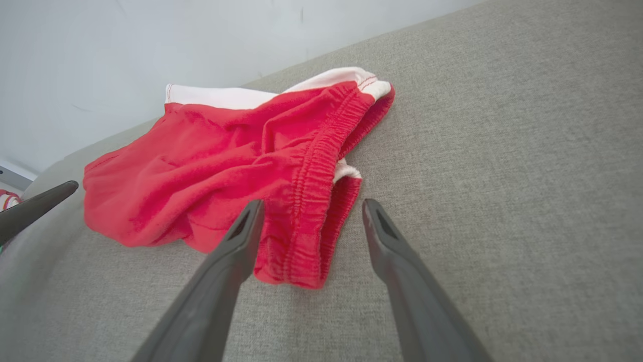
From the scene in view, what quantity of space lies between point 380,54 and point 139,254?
0.255 meters

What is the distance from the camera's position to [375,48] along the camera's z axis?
234mm

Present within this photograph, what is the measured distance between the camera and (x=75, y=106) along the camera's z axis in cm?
54.7

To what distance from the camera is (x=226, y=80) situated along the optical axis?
0.468 meters

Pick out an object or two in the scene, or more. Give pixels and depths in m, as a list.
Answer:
- waistband (312, 171): 0.119 m

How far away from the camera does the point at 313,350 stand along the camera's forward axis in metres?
0.108

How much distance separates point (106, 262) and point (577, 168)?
1.001ft

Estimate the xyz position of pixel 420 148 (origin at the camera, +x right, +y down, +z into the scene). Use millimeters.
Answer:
(58, -18, 143)

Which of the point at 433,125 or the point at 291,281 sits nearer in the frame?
the point at 291,281

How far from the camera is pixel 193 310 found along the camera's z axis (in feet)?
0.198

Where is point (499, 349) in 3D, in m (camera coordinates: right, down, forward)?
(0.066, 0.062, 0.087)

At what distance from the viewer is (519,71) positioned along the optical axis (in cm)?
15.0

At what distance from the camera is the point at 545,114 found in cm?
12.8

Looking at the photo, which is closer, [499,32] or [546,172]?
[546,172]

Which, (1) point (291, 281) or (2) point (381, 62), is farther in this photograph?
(2) point (381, 62)

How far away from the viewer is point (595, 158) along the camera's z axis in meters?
0.108

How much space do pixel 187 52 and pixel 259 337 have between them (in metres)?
0.475

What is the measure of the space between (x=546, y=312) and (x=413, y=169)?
81 millimetres
